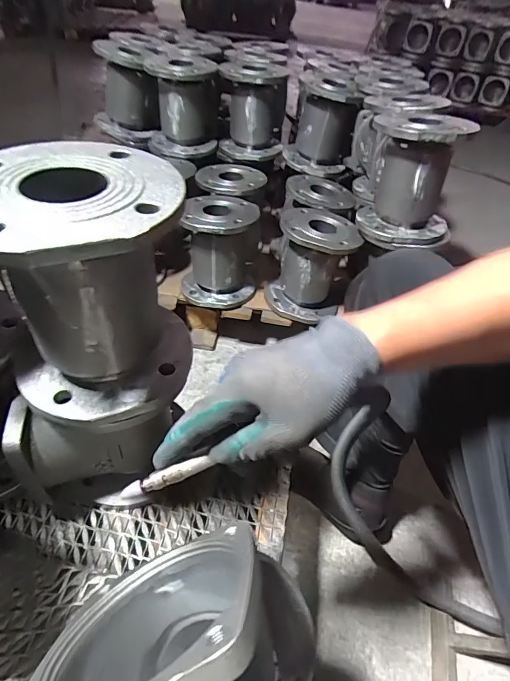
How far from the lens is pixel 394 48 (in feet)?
6.261

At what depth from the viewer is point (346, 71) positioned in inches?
40.73

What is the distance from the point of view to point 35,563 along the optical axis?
0.480 meters

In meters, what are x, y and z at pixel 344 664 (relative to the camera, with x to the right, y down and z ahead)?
(0.134, 0.483, 0.601)

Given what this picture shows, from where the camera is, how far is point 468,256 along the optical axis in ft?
4.506

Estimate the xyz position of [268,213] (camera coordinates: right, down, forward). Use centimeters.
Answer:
(4.1, -39.6, 125.4)

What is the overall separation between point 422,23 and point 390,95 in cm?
146.2

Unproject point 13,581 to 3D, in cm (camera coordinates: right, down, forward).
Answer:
(-28.0, 27.9, 46.5)

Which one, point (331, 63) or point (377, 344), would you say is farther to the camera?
point (331, 63)

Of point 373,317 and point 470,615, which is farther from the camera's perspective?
point 470,615

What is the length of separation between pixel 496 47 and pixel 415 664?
2.761m

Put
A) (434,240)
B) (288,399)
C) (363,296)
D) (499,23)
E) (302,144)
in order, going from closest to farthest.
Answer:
(288,399), (363,296), (434,240), (302,144), (499,23)

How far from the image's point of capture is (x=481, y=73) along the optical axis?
2222 millimetres

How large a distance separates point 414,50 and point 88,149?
2.171 meters

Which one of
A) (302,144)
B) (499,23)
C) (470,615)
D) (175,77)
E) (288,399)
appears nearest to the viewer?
(288,399)

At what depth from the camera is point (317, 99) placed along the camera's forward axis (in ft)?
3.007

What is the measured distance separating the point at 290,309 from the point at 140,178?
25.84 inches

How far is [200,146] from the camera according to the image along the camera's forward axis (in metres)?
1.056

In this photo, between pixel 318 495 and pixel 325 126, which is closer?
pixel 318 495

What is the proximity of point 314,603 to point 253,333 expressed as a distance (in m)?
0.611

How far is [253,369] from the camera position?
291 millimetres

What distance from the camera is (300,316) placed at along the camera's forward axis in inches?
37.52

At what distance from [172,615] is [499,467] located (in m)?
0.334
